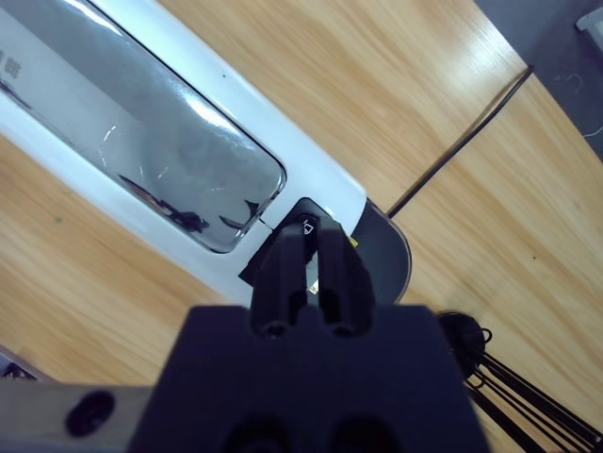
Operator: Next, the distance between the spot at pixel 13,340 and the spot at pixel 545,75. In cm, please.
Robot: Around 177.0 centimeters.
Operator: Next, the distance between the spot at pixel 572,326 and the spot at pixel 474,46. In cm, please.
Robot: Around 43.6 centimeters.
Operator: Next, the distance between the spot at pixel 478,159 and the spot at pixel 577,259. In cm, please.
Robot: Around 22.7 centimeters.
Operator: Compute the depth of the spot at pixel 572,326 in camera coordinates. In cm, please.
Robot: Around 42.6 centimeters.
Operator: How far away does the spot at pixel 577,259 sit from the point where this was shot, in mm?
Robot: Around 410 millimeters.
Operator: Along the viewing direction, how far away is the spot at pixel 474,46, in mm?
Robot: Around 348 millimeters.
